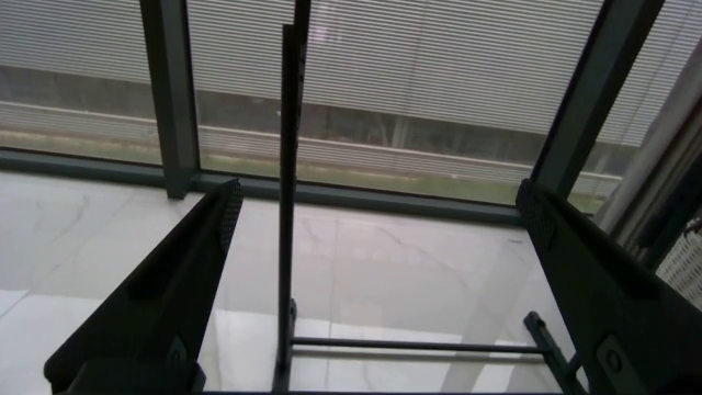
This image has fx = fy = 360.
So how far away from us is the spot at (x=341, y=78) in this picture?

Approximately 4.3 feet.

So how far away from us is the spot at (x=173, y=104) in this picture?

Approximately 3.9 feet.

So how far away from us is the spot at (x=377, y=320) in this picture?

Approximately 3.3 feet.

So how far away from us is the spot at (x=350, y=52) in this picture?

Approximately 4.1 feet.

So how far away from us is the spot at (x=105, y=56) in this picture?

Approximately 4.0 feet.

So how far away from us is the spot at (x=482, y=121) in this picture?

Approximately 4.6 feet.

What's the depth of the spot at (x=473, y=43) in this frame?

Approximately 4.1 feet.

